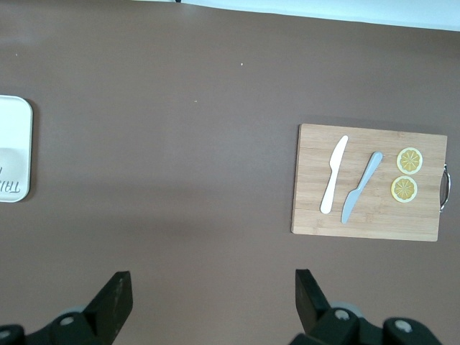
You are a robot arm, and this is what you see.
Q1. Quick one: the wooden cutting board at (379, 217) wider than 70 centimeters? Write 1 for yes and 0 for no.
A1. 0

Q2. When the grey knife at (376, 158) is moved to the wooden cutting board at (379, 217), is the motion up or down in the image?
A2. Down

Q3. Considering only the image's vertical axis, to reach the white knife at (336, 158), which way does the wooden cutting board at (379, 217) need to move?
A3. Up

